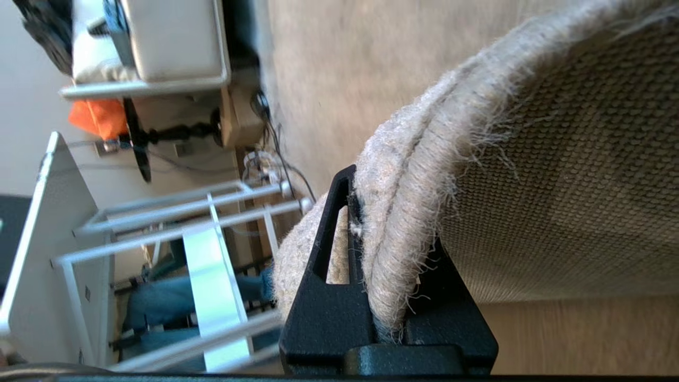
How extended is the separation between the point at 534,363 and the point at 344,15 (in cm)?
68.8

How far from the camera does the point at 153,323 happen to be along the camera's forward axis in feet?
4.52

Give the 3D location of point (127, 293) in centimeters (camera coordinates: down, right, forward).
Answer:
(37.3, -82.7, 135.0)

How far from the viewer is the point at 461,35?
1.385 ft

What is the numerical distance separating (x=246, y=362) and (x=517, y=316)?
90.4 cm

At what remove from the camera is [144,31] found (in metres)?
1.15

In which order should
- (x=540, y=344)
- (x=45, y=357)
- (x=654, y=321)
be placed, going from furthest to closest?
1. (x=45, y=357)
2. (x=540, y=344)
3. (x=654, y=321)

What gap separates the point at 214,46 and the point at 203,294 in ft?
2.99

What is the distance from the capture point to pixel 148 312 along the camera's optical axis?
53.79 inches

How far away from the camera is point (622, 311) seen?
13.73 inches

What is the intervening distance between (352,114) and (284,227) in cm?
94.6

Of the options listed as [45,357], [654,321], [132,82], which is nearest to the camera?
[654,321]

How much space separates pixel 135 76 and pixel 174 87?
0.14 metres

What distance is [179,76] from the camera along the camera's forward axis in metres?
1.23

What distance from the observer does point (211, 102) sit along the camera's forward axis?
1.85m

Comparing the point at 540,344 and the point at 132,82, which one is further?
the point at 132,82

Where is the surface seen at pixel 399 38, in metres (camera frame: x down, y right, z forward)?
(-0.257, 0.101, 0.537)

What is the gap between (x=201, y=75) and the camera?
4.126 ft

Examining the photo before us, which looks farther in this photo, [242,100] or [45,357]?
[242,100]

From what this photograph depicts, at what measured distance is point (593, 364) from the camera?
0.39 meters

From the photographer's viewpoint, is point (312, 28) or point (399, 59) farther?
point (312, 28)

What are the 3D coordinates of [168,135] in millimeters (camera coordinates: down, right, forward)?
(-330, -849, 1721)

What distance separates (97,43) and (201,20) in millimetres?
428
